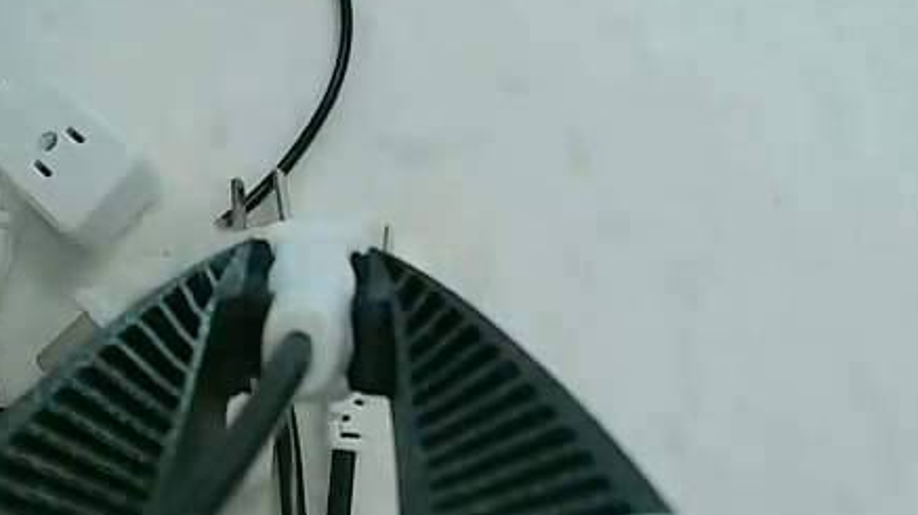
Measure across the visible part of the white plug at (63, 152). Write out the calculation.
Real size ≈ 2.7 cm
Edge pixels: (23, 195), (95, 118)
Size in the image = √((95 - 23)² + (195 - 118)²) = 105 px
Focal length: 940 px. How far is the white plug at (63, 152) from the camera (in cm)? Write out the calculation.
Distance from the camera = focal length · real size / size in the image = 940 · 2.7 / 105 = 24.2 cm
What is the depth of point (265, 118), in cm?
26.1
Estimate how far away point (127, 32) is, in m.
0.28
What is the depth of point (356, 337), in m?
0.12
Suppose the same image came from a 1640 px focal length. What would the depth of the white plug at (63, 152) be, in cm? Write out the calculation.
Distance from the camera = focal length · real size / size in the image = 1640 · 2.7 / 105 = 42.2 cm
